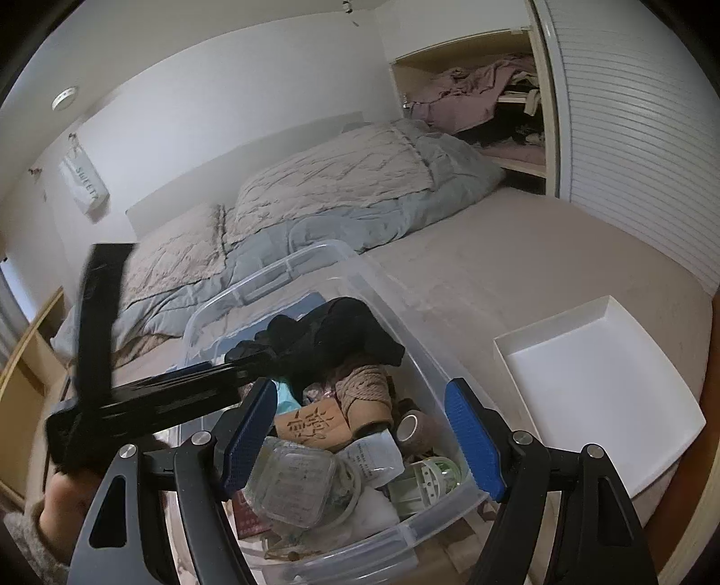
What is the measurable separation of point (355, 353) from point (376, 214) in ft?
2.065

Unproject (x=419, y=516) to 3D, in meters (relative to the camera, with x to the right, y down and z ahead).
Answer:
(0.031, 0.114, 0.122)

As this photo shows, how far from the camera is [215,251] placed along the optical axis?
2.427 feet

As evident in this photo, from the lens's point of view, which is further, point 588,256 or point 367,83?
point 367,83

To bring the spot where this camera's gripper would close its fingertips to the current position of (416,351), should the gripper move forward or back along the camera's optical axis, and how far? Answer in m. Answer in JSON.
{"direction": "forward", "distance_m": 0.099}

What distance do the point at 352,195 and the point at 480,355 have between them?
2.056ft

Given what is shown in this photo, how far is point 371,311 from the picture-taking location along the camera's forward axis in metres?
0.298

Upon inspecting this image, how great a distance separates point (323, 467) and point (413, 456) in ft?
0.306

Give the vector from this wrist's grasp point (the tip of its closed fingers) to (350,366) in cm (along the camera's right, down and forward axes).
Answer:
(-1.5, 2.1, 15.8)

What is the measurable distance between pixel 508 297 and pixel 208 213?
3.105ft

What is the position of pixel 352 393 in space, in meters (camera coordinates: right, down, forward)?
(-0.011, 0.081, 0.266)

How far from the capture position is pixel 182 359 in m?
0.296

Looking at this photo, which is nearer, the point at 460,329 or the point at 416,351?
the point at 416,351

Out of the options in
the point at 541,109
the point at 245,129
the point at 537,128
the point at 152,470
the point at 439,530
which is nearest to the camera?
the point at 152,470

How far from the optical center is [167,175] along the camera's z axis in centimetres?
85.2

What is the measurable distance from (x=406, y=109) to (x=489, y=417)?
1.474 meters

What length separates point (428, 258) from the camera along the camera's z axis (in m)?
0.681

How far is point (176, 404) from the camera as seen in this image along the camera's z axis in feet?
0.362

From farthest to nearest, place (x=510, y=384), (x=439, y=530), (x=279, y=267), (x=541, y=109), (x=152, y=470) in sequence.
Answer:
(x=541, y=109)
(x=279, y=267)
(x=510, y=384)
(x=439, y=530)
(x=152, y=470)

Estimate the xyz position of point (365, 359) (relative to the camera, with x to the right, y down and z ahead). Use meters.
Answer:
(0.002, 0.051, 0.289)

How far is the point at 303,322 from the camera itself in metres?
0.325

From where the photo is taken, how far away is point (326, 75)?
2.996 feet

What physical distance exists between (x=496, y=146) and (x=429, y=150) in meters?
0.348

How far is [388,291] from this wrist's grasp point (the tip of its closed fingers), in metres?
0.155

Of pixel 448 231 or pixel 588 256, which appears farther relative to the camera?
pixel 448 231

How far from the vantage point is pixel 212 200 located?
3.268ft

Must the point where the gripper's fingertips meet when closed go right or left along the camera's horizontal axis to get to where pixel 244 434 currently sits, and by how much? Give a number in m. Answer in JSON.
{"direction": "left", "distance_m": 0.042}
